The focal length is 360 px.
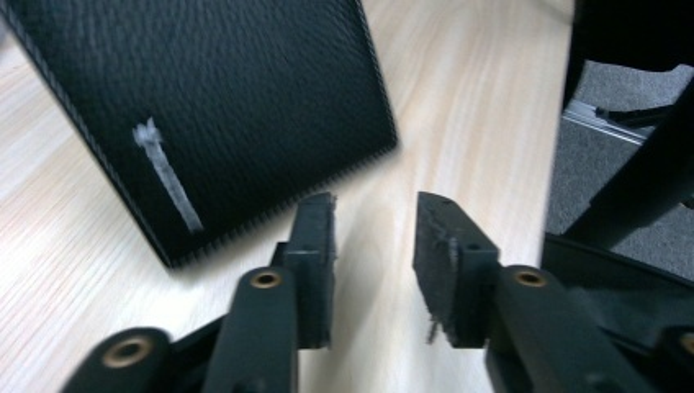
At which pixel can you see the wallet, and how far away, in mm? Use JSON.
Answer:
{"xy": [203, 115], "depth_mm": 124}

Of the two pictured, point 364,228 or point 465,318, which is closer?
point 465,318

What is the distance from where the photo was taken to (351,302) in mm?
128

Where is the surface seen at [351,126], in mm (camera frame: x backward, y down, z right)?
(-151, -30, 2)

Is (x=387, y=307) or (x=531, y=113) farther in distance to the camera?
(x=531, y=113)

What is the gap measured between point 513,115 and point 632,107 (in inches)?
52.73

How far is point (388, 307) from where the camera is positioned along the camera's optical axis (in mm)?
128

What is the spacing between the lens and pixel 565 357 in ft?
0.167

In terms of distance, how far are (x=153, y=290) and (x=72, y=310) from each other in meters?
0.024

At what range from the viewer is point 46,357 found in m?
0.107

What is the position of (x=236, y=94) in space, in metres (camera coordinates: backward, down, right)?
(-0.129, -0.037, -0.040)

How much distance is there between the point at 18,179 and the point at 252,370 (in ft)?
0.487

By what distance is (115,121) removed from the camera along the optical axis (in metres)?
0.112

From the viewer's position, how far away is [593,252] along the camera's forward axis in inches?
12.46

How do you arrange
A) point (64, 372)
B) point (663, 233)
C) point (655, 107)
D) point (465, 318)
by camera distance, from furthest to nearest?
point (655, 107)
point (663, 233)
point (64, 372)
point (465, 318)

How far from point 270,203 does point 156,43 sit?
6.7 cm

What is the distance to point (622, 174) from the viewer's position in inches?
13.06

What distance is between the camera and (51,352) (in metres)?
0.108
